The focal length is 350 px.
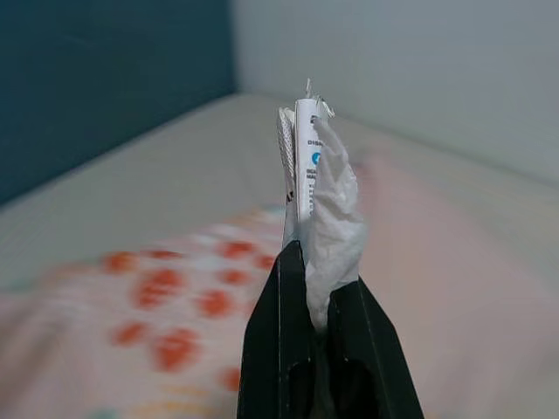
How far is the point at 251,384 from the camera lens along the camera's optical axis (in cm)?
6.1

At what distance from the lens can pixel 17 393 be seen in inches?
10.48

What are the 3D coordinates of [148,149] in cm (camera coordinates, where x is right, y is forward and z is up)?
(-30.4, 82.0, 12.9)

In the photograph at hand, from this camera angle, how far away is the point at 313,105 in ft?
0.406

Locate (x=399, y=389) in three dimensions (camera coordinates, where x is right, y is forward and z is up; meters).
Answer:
(0.021, 0.061, -0.032)

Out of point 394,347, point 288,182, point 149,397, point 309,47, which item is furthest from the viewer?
point 309,47

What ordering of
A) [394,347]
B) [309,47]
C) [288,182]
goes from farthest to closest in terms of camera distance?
[309,47] → [288,182] → [394,347]

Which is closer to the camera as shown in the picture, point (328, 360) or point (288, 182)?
point (328, 360)

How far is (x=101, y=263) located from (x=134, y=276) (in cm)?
4.6

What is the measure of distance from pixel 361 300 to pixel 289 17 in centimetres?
86.8

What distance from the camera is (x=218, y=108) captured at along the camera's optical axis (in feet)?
2.892

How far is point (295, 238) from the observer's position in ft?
0.327

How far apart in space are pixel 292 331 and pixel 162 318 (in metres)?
0.262

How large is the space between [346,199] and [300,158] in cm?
4.0

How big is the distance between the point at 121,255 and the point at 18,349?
109mm

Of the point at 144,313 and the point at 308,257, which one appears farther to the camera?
the point at 144,313

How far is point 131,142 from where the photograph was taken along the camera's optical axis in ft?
2.747

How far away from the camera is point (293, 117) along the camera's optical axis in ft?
0.421

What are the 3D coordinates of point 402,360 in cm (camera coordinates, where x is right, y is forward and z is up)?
(2.3, 6.6, -2.9)

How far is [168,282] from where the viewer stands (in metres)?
0.323

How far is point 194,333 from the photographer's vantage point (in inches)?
11.34

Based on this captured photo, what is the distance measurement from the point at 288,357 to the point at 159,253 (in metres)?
0.314
